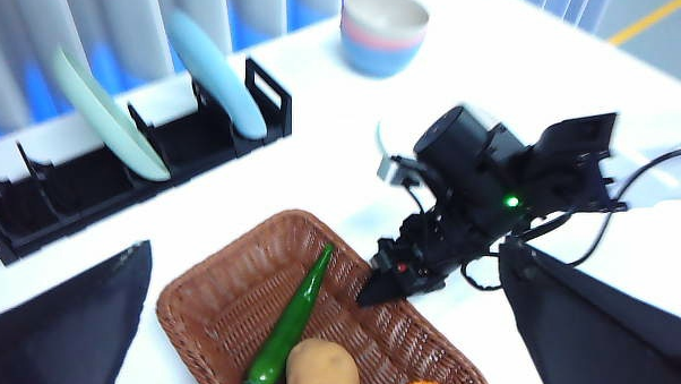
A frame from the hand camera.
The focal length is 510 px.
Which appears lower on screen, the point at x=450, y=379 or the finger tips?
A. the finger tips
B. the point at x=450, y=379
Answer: B
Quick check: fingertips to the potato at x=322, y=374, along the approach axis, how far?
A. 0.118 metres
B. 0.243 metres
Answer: B
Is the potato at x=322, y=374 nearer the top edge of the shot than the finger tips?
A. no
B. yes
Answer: A
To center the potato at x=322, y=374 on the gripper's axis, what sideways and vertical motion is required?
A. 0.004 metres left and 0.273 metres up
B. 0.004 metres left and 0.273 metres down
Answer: B
